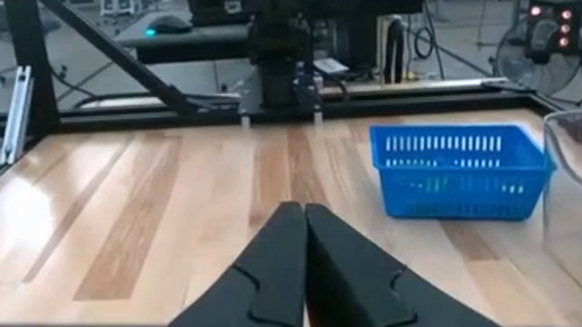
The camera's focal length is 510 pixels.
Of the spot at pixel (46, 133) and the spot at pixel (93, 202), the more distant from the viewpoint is the spot at pixel (46, 133).
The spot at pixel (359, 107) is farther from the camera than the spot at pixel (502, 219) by 295 millimeters.
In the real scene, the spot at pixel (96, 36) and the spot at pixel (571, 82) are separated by 3594 millimeters, point to point.
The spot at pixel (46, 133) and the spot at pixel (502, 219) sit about 637 millimeters from each other.
